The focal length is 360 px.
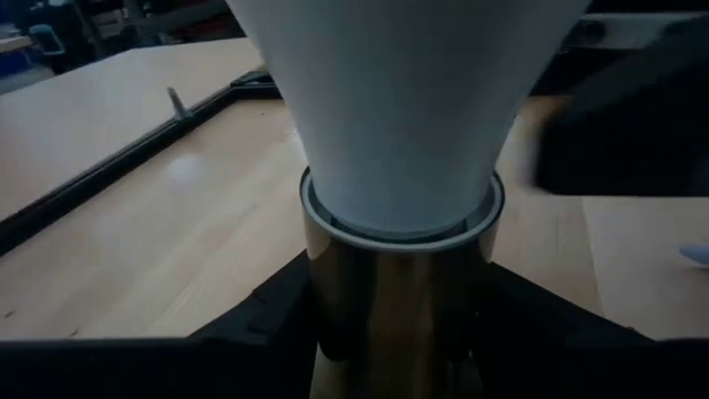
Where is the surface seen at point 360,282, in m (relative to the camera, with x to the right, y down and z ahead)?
(0.001, 0.015, 0.066)

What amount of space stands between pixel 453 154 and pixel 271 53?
2.9 centimetres

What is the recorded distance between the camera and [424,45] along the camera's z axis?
0.137ft

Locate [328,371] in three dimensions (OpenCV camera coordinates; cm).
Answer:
(-0.7, 4.1, 8.7)

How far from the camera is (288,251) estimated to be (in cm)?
26.9

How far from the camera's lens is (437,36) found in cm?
4.1

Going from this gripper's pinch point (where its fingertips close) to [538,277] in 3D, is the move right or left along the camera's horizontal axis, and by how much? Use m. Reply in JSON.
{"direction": "right", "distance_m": 0.099}

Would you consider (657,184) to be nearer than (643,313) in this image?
Yes

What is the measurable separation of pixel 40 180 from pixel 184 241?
0.266m

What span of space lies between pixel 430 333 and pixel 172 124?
1.674 feet

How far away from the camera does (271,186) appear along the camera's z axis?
1.145 ft

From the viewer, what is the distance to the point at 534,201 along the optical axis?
0.274m

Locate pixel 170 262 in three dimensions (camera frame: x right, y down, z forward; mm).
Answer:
(-146, 47, 278)

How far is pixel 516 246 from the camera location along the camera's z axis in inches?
9.37

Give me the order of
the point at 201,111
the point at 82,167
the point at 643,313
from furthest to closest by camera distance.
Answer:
the point at 201,111 → the point at 82,167 → the point at 643,313

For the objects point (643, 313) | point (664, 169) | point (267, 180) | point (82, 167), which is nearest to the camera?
point (664, 169)

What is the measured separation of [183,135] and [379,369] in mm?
498

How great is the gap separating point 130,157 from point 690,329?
0.521 metres

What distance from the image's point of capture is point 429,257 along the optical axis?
62 millimetres

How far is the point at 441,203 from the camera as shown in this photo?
0.059 m

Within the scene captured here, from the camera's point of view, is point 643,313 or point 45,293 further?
point 45,293

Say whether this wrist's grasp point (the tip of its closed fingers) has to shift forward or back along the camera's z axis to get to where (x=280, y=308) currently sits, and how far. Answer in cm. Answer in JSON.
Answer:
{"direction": "back", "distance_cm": 4.1}

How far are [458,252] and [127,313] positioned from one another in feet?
0.842

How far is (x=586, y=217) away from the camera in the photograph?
25.1 cm

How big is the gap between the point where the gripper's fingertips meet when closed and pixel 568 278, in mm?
156

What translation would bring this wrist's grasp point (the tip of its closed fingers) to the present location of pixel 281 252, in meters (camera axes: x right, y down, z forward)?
(-0.067, 0.018, 0.159)

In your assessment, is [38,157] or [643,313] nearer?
[643,313]
